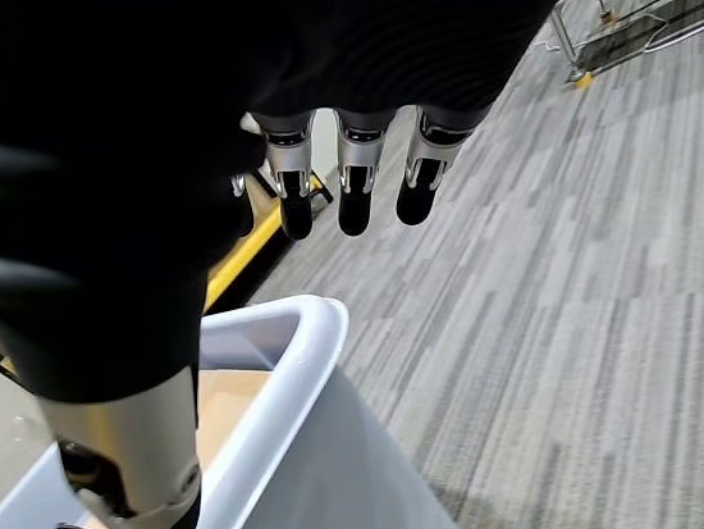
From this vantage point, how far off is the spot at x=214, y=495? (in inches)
The camera is 5.5 inches from the spot at x=214, y=495.
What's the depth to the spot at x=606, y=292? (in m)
Maybe 0.729 meters.
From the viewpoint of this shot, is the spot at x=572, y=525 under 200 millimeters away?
no
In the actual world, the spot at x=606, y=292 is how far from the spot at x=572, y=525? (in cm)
About 40.4 centimeters apart.
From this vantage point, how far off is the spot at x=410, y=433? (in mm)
742 millimeters from the camera.
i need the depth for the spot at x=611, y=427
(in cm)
Somewhere near 54.4 centimeters.
